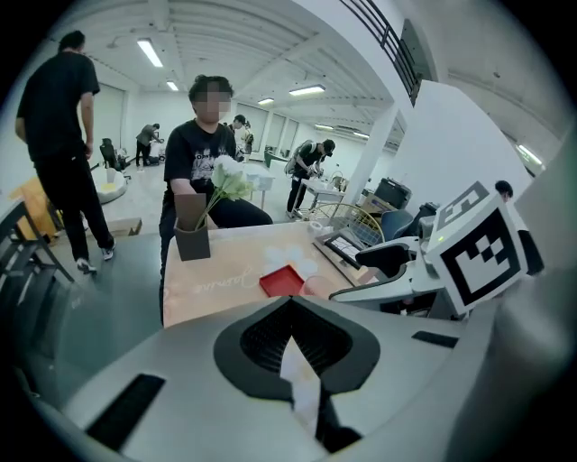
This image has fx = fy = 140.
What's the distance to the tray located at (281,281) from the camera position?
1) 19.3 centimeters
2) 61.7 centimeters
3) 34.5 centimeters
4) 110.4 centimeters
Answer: 3
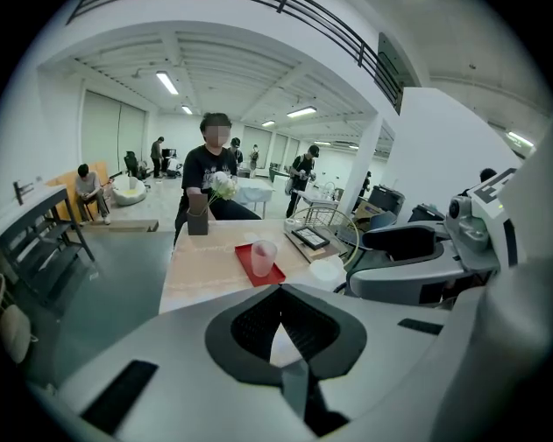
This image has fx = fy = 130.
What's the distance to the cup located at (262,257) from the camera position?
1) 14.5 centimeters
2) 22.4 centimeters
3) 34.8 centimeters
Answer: 3
